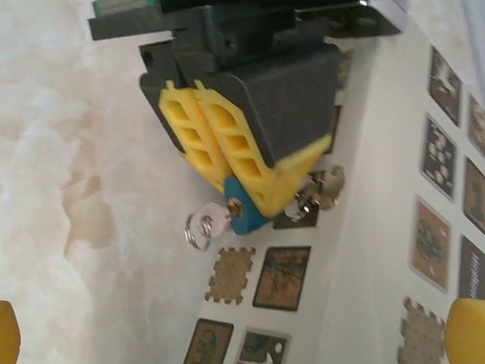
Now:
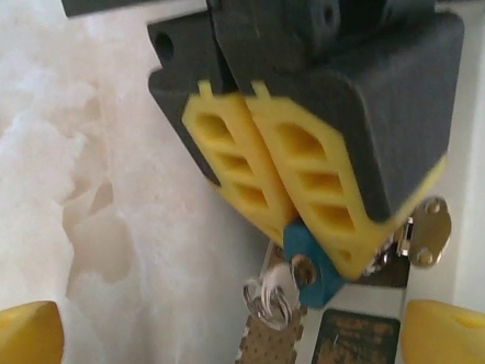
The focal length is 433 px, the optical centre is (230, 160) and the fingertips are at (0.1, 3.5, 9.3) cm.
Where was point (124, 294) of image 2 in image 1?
[107, 258]
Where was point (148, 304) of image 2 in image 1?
[126, 266]
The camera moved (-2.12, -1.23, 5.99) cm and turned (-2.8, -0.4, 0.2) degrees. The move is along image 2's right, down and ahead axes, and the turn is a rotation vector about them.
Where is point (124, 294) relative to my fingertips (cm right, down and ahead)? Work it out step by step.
In image 1: (107, 258)
Lens distortion: small
Without the rotation = (107, 258) rotated by (2.8, 0.4, -0.2) degrees = (112, 236)
Parallax in y = 236 - 294 = -58 px
Pixels from centre = 236 - 160 = 76 px
Depth = (focal length * move down - pixels from centre * move ahead) / parallax = (433 * (-1.23) - 76 * 5.99) / (-58) = (-532.59 - 455.24) / (-58) = -987.83 / (-58) = 17.0 cm
Right of the camera = (x - centre x) * depth / focal length = (124 - 230) * 17.0 / 433 = -4.2 cm
Down from the camera = (y - centre y) * depth / focal length = (294 - 160) * 17.0 / 433 = 5.3 cm
From the fingertips = (right, down, depth) - fingertips = (-4.2, 5.3, 17.0) - (0.1, 3.5, 9.3) = (-4.3, 1.8, 7.7) cm
Would closing now pinch that exact spot? no
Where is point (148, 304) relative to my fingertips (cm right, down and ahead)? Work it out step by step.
In image 1: (126, 266)
Lens distortion: small
Without the rotation = (126, 266) rotated by (2.8, 0.4, -0.2) degrees = (131, 244)
Parallax in y = 244 - 304 = -60 px
Pixels from centre = 244 - 160 = 84 px
Depth = (focal length * move down - pixels from centre * move ahead) / parallax = (433 * (-1.23) - 84 * 5.99) / (-60) = (-532.59 - 503.16) / (-60) = -1035.75 / (-60) = 17.3 cm
Right of the camera = (x - centre x) * depth / focal length = (148 - 230) * 17.3 / 433 = -3.3 cm
Down from the camera = (y - centre y) * depth / focal length = (304 - 160) * 17.3 / 433 = 5.8 cm
From the fingertips = (right, down, depth) - fingertips = (-3.3, 5.8, 17.3) - (0.1, 3.5, 9.3) = (-3.4, 2.3, 8.0) cm
Would closing now pinch that exact spot? no
